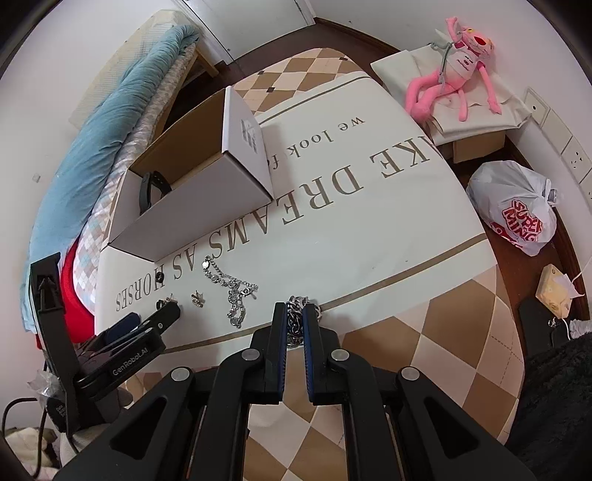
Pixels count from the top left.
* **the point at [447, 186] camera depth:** 0.142m
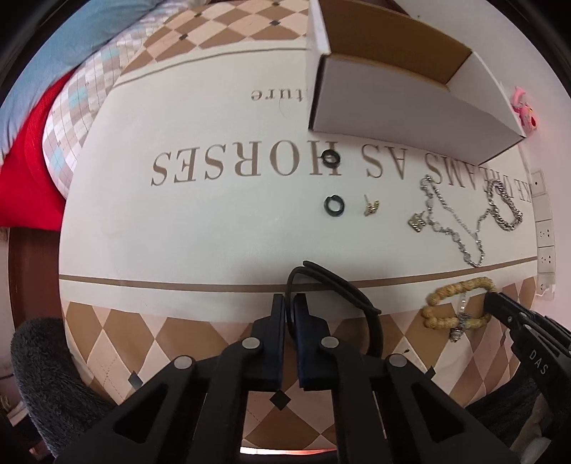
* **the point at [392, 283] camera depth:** 0.135m
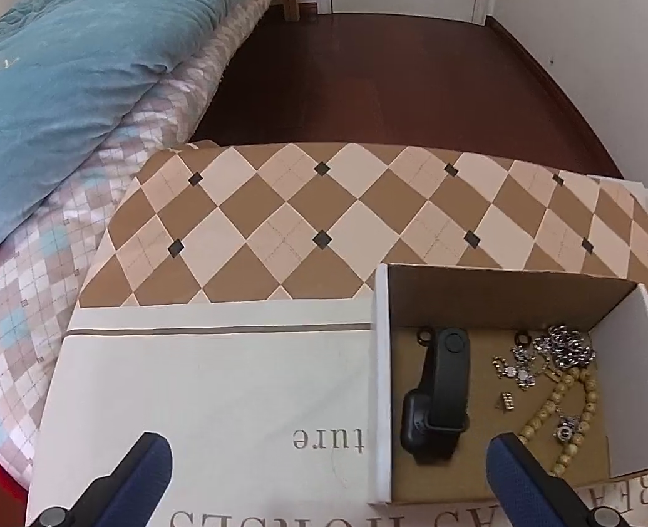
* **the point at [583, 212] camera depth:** 0.318m
